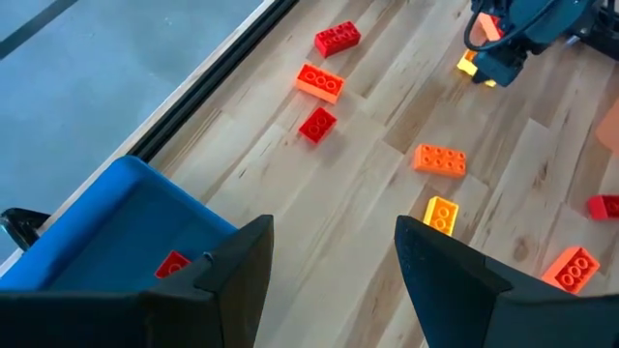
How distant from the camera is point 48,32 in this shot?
1.439m

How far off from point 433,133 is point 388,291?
23.3 centimetres

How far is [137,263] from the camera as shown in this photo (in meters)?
0.367

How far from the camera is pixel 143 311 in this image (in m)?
0.034

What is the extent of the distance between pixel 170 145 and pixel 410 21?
0.426 m

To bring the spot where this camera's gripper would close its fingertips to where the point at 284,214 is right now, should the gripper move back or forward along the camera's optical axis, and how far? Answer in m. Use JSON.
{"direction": "forward", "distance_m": 0.291}

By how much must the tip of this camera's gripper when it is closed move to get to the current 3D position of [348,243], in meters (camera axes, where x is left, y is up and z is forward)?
(-0.037, -0.065, 0.288)

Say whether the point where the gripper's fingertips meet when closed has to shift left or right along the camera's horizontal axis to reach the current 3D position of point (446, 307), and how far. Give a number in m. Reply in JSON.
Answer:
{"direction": "right", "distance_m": 0.023}

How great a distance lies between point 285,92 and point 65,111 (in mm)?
1353

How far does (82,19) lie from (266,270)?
1.920 m

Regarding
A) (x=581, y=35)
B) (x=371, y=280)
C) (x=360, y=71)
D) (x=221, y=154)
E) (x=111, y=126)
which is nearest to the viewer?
(x=371, y=280)

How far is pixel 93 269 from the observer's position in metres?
0.359

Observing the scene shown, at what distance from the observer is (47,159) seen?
126.4 cm

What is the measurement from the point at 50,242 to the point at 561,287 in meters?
0.582

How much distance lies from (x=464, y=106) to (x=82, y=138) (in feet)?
4.778

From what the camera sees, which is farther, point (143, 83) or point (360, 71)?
point (143, 83)

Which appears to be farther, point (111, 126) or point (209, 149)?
point (111, 126)

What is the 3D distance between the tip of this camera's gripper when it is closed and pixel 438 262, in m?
0.037

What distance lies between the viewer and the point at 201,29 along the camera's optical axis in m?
1.523

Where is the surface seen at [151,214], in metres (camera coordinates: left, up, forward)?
(0.198, -0.046, 0.384)

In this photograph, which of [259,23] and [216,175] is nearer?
[216,175]

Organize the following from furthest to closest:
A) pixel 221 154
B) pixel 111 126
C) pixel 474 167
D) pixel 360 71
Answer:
1. pixel 111 126
2. pixel 360 71
3. pixel 474 167
4. pixel 221 154

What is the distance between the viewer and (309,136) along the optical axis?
41.4 cm

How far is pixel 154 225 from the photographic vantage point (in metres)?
0.381

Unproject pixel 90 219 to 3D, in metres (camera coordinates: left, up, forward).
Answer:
(0.251, -0.049, 0.351)

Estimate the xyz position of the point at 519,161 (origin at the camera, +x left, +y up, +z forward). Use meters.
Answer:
(-0.306, 0.022, 0.456)

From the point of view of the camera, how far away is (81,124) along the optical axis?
1322mm
